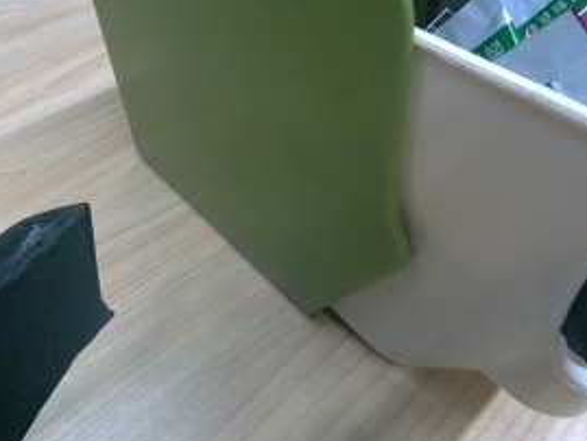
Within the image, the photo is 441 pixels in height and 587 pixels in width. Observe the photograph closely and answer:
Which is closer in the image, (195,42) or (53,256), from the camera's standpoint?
(53,256)

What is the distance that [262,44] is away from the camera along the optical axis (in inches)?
4.26

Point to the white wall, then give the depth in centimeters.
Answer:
(494, 232), 8.3 centimeters

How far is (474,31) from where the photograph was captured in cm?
14.0

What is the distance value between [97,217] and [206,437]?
0.106 m

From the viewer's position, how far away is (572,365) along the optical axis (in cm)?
9.1

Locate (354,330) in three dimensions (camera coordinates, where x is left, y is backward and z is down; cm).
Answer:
(-2.1, -16.7, 3.8)

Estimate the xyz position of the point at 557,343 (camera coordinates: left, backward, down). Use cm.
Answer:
(-4.8, -8.8, 2.2)

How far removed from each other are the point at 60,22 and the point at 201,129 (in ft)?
0.737

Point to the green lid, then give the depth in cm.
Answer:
[254, 112], 12.6 cm

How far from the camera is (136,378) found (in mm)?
160

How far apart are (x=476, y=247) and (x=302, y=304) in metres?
0.093

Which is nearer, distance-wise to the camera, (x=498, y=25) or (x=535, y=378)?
(x=535, y=378)

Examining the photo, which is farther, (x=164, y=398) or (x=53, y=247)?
(x=164, y=398)

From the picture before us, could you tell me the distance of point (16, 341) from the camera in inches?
2.63

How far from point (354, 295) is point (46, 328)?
97mm

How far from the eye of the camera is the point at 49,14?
1.040 feet

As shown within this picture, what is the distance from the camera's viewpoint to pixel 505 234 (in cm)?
8.1

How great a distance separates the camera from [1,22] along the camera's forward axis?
30.9 cm
